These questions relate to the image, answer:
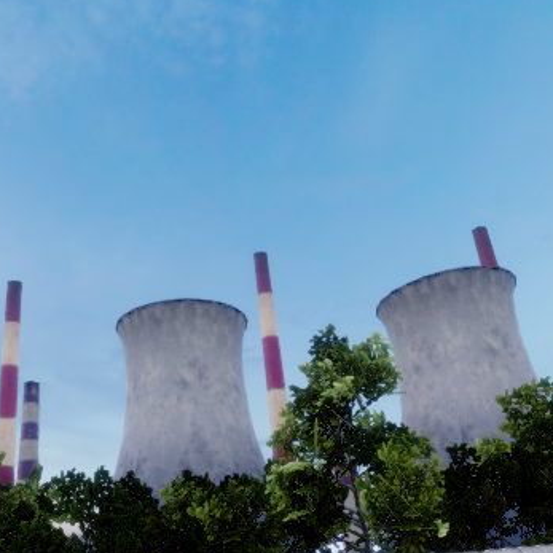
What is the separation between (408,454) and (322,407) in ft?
8.80

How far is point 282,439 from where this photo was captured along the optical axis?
13.5 m

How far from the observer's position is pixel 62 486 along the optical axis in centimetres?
1472

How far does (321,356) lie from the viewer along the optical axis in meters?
17.0

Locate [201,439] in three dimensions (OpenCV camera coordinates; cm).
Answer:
(-1177, 2595, 7530)

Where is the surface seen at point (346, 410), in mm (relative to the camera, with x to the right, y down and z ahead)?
(2027, 4108, 14715)

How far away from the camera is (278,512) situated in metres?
13.7

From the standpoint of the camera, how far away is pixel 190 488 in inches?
551

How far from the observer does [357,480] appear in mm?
12771

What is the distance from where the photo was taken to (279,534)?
13571 mm

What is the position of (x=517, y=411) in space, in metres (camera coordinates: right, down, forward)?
(8.25, 4.91, 17.67)

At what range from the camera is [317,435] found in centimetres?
1462

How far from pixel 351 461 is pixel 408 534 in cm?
258

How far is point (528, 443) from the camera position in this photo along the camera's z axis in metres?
17.3

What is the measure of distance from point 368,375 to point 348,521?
4.32 metres

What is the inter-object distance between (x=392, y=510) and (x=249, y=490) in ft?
14.3
